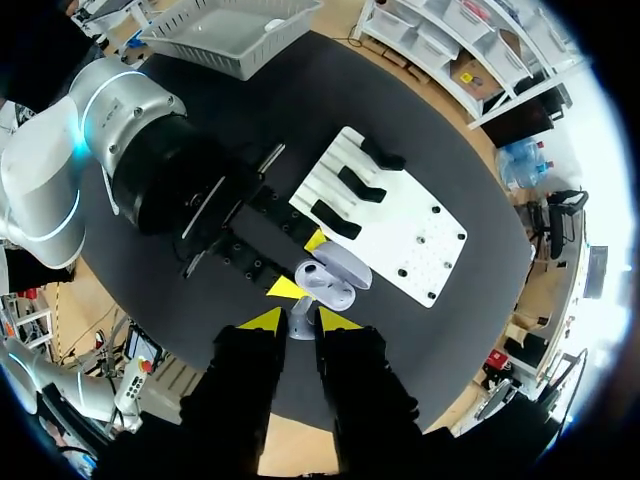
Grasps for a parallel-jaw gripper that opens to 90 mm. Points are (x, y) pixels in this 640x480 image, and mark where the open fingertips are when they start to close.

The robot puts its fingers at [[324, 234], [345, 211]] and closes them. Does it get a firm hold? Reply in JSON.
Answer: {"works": true}

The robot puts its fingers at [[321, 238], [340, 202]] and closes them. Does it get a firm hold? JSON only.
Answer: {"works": true}

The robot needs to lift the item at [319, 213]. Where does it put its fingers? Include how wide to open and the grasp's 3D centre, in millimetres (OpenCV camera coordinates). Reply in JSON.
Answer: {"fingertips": [[323, 233], [340, 208]], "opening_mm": 43, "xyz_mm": [33, -17, 281]}

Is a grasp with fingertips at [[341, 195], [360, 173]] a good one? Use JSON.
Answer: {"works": true}

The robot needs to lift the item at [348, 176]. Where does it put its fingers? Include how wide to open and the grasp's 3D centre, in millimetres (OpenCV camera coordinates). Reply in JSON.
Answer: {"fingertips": [[345, 208], [370, 171]], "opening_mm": 67, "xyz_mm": [70, -62, 283]}

